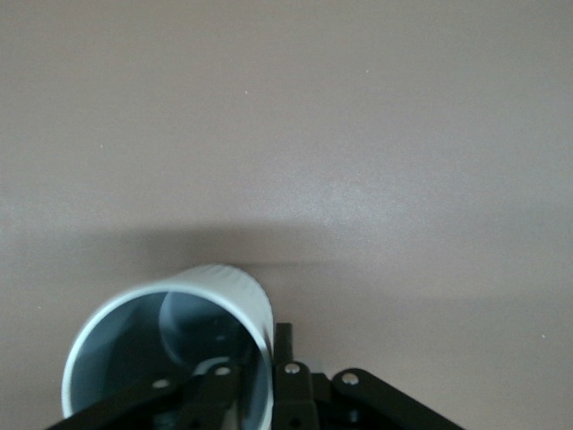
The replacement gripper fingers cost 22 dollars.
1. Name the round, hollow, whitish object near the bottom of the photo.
A cup
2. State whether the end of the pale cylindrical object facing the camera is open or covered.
Open
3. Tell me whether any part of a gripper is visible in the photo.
Yes, it is.
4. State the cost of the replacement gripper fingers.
The replacement gripper fingers cost 22 dollars.
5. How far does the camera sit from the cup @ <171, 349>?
21.3 centimeters.
